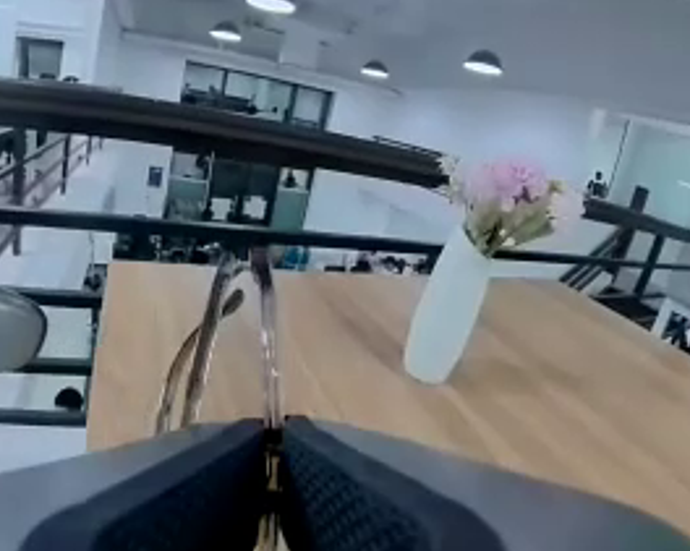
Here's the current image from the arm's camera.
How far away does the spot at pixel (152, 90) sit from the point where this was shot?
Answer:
16.8 feet
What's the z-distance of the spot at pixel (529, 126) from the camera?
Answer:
17.2 feet
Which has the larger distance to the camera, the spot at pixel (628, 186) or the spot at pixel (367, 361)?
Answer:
the spot at pixel (628, 186)
